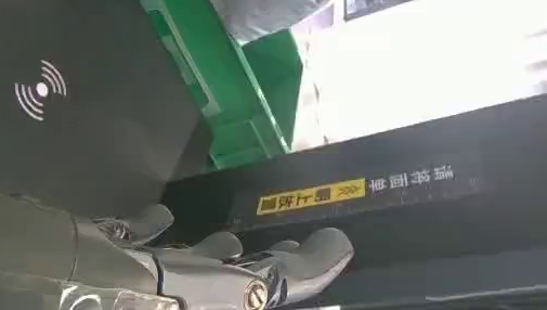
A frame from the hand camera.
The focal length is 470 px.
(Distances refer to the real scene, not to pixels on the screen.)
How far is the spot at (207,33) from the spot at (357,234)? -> 0.310 m
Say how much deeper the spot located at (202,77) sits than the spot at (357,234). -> 0.233 m
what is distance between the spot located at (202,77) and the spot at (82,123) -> 0.213 m
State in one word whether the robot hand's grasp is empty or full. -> Empty
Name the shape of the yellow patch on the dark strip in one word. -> Rectangular
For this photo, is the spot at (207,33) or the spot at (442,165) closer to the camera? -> the spot at (442,165)
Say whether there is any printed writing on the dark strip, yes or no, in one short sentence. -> Yes, there is printed writing on the dark strip.
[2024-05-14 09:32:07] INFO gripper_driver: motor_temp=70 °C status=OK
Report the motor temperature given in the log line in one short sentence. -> The motor temperature is 70 °C.
